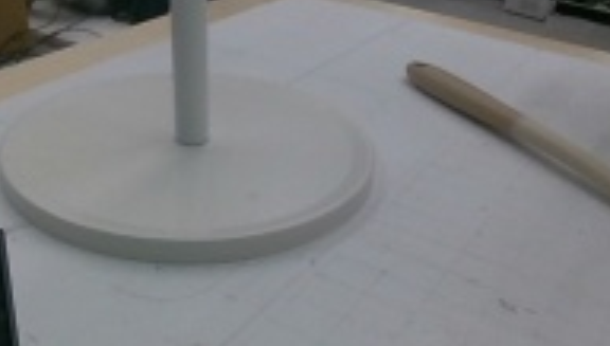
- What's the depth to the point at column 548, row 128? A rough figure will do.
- about 488 mm
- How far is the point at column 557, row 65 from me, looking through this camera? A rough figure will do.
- about 610 mm
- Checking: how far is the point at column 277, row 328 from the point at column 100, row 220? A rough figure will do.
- about 101 mm
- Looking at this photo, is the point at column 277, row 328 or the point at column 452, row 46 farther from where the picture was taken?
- the point at column 452, row 46
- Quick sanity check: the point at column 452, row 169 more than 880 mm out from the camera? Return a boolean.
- false
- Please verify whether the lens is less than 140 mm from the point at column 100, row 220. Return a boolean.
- false
